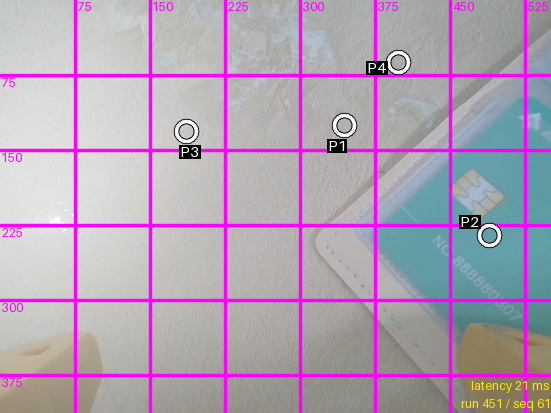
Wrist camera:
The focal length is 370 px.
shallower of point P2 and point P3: Point P2.
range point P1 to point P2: 52 mm.
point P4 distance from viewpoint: 117 mm.
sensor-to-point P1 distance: 116 mm.
